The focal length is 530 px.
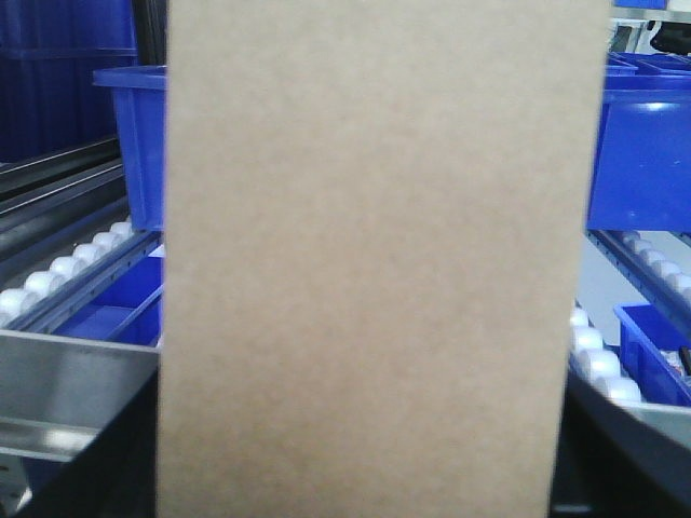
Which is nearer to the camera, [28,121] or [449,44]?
[449,44]

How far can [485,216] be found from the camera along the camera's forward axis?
0.071m

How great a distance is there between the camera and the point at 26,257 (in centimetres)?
52.7

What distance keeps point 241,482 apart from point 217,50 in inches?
2.39

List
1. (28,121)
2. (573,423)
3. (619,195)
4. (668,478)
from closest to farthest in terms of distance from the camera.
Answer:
(668,478) → (573,423) → (619,195) → (28,121)

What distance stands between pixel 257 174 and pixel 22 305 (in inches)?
18.07

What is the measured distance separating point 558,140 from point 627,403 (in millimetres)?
332

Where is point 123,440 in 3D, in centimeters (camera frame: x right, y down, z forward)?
(-3.2, 2.9, 7.9)

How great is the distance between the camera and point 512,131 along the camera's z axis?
69 millimetres

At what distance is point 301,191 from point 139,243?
599mm

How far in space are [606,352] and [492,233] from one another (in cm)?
42.6

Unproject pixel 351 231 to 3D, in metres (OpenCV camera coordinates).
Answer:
(0.001, -0.001, 0.072)

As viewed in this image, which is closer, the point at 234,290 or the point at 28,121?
the point at 234,290

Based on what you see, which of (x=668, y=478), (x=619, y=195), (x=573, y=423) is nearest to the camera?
(x=668, y=478)

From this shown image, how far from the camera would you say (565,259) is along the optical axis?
7.3cm

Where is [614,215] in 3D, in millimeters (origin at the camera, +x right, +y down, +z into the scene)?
(322, -31, 641)

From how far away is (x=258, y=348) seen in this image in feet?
0.246

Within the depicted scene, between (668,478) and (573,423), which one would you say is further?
(573,423)

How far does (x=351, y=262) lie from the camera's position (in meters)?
0.073

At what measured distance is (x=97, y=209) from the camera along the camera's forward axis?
65.9cm

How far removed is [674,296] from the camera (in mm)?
605

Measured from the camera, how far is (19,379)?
1.153 feet

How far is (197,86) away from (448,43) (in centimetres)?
3.3
